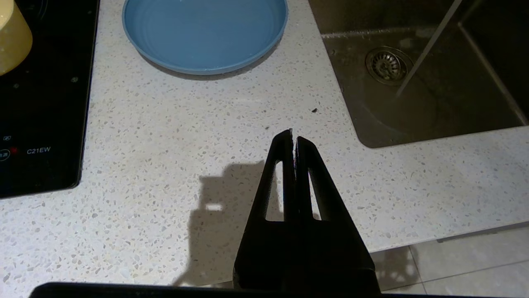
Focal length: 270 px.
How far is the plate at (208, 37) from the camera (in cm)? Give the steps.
True size ≈ 17.6 cm
Opposite edges: (127, 37), (282, 37)
Apparent size = 282 - 127 = 155 px
Distance from the camera = focal length × true size / apparent size = 270 × 17.6 / 155 = 30.7 cm
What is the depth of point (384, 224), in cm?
26.0
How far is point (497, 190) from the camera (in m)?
0.280
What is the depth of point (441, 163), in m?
0.289
